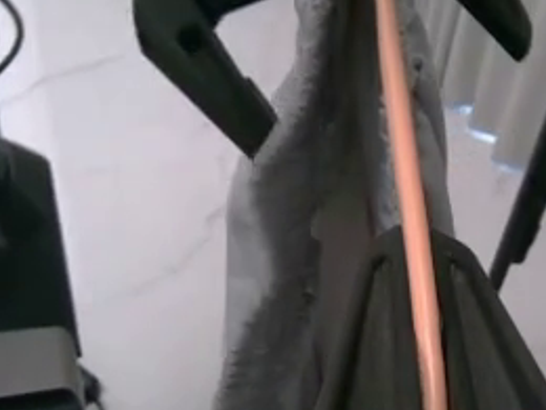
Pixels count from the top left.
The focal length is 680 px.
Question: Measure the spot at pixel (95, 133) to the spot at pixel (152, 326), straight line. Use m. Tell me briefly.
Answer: Just about 0.70 meters.

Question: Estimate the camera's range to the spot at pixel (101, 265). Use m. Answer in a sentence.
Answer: That's 1.48 meters.

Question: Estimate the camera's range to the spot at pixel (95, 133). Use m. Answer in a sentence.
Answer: Its depth is about 1.86 meters.

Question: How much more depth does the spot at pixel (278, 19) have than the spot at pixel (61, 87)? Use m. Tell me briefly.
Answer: 0.54 meters more distance.

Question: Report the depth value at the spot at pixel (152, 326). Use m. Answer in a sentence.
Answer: That's 1.36 meters.

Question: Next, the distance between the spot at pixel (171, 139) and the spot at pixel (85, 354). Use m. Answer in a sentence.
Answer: The distance is about 0.74 meters.

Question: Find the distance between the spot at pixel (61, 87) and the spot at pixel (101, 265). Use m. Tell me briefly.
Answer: Around 0.75 meters, point to point.

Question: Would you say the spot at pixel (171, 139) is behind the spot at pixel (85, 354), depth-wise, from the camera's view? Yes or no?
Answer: Yes

